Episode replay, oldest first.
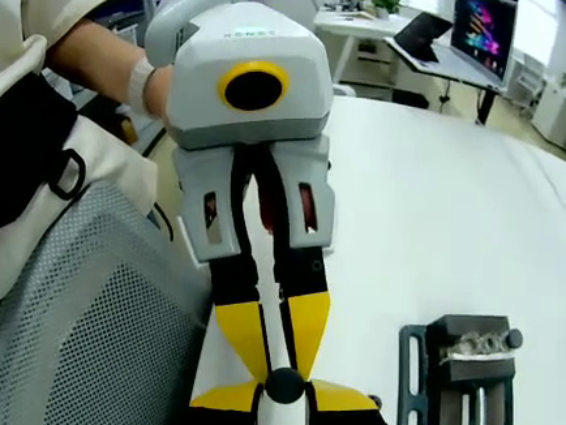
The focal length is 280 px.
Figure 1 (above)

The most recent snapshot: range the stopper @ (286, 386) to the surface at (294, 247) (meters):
0.065
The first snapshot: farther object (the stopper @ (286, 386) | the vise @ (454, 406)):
vise
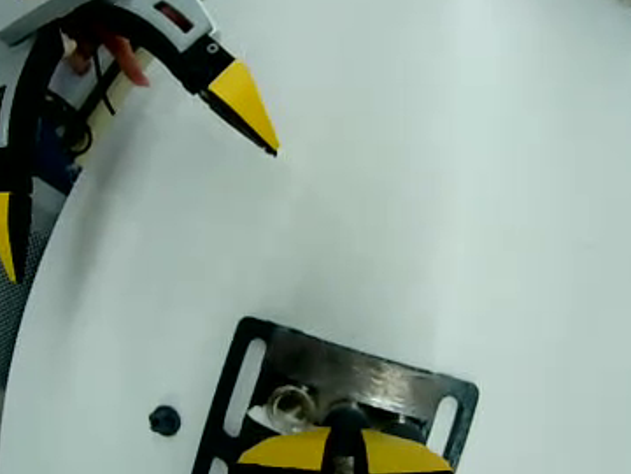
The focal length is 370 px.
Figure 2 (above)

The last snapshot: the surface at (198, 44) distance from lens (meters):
0.153
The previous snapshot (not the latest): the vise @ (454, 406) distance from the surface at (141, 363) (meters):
0.276
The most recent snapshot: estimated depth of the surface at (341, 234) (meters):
0.216
